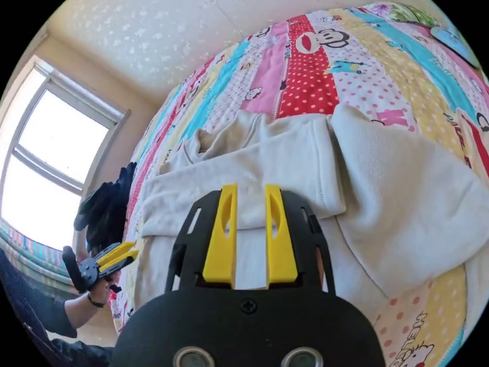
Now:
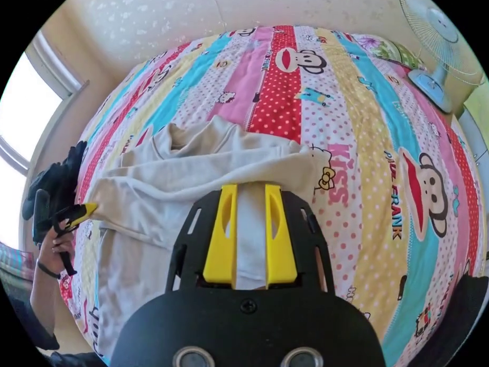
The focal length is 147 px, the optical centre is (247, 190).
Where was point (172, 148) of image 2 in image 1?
[199, 152]
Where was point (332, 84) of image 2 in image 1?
[362, 52]
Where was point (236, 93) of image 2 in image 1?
[262, 87]
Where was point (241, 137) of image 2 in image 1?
[268, 125]
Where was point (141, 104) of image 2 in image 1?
[178, 121]
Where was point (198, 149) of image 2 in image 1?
[225, 148]
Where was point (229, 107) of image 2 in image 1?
[256, 101]
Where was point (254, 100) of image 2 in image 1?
[281, 88]
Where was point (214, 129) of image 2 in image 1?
[240, 124]
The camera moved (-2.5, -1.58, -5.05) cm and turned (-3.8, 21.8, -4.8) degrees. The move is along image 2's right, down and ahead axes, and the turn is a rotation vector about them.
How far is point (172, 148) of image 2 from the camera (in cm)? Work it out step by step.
Same point in image 1: (199, 152)
Lens distortion: too large to triangulate
Depth ≈ 25.9 cm
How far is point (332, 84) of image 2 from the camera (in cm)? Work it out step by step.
Same point in image 1: (362, 52)
Lens distortion: too large to triangulate
Depth ≈ 27.1 cm
